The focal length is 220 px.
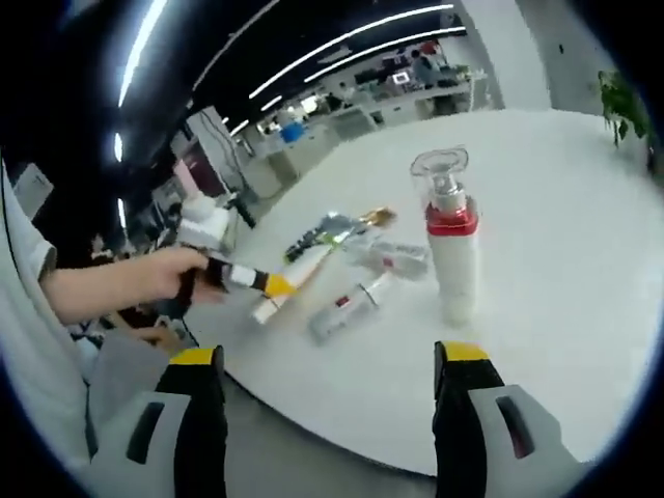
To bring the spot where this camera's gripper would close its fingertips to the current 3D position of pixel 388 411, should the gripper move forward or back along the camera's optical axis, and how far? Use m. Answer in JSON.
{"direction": "forward", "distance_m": 0.033}

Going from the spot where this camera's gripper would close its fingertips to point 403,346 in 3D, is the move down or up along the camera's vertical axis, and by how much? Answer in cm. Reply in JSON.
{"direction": "down", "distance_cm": 4.6}

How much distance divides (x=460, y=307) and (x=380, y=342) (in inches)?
3.77

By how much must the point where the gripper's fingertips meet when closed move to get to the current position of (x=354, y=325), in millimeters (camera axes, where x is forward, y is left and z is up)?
(132, -21, -37)

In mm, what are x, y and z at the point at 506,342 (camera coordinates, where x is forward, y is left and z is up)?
(145, -171, -89)

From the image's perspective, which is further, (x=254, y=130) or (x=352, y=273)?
(x=254, y=130)

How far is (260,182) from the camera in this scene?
365.5 cm

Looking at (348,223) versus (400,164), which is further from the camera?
(400,164)

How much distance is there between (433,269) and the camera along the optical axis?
0.262 meters

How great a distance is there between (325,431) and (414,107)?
2.457m

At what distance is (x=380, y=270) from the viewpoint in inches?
12.13

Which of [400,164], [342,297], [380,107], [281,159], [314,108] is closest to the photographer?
[342,297]

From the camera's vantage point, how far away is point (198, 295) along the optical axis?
0.279 metres

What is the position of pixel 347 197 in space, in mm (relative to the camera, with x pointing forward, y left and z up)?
(550, -48, 135)

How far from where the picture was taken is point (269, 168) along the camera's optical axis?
354.4 centimetres

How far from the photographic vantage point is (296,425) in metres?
0.187

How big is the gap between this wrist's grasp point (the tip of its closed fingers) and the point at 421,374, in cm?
11.2

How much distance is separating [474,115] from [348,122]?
139.4 centimetres

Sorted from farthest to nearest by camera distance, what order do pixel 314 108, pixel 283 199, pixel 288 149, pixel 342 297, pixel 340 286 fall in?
1. pixel 314 108
2. pixel 288 149
3. pixel 283 199
4. pixel 340 286
5. pixel 342 297

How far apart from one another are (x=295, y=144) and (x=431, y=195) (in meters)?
2.950

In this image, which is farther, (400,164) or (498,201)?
(400,164)

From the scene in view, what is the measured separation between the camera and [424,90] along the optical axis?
2194mm

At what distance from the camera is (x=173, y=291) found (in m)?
0.243

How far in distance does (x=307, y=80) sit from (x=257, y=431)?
19.467 feet

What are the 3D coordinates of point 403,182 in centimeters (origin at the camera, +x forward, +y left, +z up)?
(47.4, -17.4, 15.9)

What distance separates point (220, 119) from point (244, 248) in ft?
15.936

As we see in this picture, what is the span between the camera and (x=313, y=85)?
4269 millimetres
